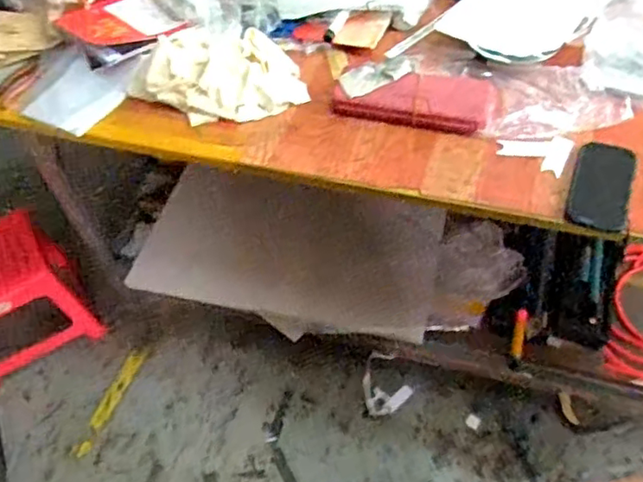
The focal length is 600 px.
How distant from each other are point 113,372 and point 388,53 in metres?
1.004

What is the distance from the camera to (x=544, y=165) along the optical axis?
0.866m

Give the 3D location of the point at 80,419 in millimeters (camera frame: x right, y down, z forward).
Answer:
(-548, 408, 1407)

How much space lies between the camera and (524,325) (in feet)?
4.081

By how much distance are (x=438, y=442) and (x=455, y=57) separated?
0.816 metres

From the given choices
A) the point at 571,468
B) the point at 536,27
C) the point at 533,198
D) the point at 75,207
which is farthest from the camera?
the point at 75,207

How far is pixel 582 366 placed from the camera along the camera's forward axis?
4.152 feet

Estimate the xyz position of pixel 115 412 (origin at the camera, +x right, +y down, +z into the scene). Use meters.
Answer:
(-0.469, 0.392, 1.403)

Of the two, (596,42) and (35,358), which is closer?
(596,42)

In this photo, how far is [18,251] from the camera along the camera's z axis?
1381 mm

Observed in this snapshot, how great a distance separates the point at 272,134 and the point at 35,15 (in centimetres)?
50.8

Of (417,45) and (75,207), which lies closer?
(417,45)

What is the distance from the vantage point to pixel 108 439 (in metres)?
1.376

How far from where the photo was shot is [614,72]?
938 mm

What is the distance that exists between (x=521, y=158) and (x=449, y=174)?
0.111 meters

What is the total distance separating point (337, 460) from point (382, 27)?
902mm

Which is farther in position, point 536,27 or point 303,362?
point 303,362

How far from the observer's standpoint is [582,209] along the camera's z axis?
2.727 feet

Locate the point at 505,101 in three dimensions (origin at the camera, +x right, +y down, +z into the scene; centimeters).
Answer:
(29.7, -22.6, 96.0)

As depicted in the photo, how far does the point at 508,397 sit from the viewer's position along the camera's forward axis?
1.338m

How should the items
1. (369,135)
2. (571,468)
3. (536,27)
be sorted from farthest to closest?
1. (571,468)
2. (536,27)
3. (369,135)

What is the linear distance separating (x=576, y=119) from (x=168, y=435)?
42.15 inches

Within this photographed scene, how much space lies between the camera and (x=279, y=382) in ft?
4.641
